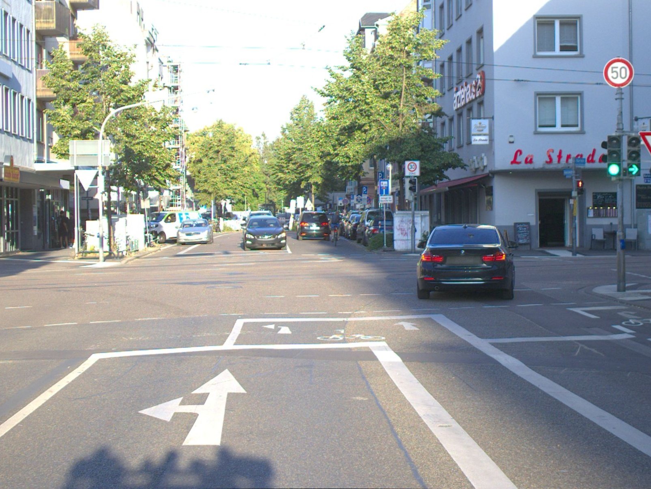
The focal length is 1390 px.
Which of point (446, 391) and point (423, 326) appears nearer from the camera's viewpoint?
point (446, 391)

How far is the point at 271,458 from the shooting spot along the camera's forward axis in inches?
345

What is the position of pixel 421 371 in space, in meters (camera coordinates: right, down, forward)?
(0.97, 1.28, 14.13)

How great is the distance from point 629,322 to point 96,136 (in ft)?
107

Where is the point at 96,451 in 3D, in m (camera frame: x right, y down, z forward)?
(-1.51, 1.35, 9.19)

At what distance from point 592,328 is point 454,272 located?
219 inches

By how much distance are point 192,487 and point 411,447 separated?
208 cm

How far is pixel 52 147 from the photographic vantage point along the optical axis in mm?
65082

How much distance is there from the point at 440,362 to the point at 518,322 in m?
5.86

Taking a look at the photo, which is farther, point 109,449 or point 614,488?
point 109,449

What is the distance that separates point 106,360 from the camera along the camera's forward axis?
15126 mm

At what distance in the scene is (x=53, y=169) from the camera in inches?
2570

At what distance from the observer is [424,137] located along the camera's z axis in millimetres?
59522

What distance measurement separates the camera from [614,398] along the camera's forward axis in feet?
40.1

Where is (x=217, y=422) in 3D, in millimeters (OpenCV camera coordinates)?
(-791, 1296, 10236)

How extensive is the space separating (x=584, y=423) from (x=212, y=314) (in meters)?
11.3

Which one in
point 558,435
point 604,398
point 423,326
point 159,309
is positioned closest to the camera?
point 558,435

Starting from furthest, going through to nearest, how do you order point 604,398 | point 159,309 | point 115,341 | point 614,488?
point 159,309, point 115,341, point 604,398, point 614,488

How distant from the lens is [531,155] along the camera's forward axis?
56663 millimetres

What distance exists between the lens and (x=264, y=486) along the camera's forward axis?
25.7 feet

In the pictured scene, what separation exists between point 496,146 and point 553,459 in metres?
51.0

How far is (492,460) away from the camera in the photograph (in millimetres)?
8838

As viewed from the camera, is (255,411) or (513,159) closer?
(255,411)
